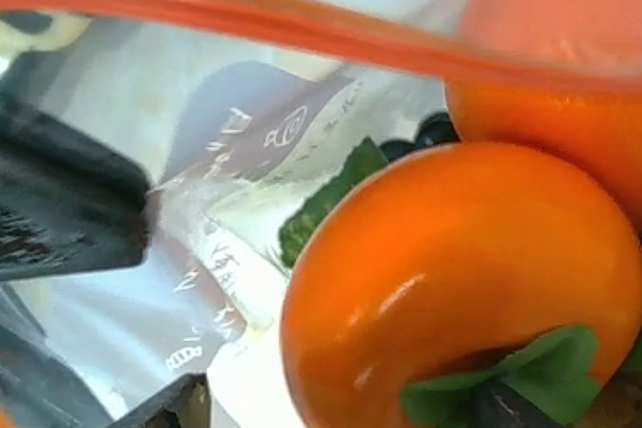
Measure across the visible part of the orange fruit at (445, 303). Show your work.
Actual span ≈ 7.8 cm
Opposite edges: (292, 396), (613, 203)
Apparent span = √((613 − 292)² + (396 − 203)²) = 375 px
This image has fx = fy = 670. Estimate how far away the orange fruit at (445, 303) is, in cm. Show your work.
Depth = focal length × actual span ÷ apparent span = 670 × 7.8 ÷ 375 = 13.9 cm
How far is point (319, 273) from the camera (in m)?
0.135
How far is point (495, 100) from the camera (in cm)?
14.6
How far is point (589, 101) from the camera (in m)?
0.137
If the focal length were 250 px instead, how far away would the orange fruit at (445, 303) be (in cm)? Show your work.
Depth = focal length × actual span ÷ apparent span = 250 × 7.8 ÷ 375 = 5.2 cm
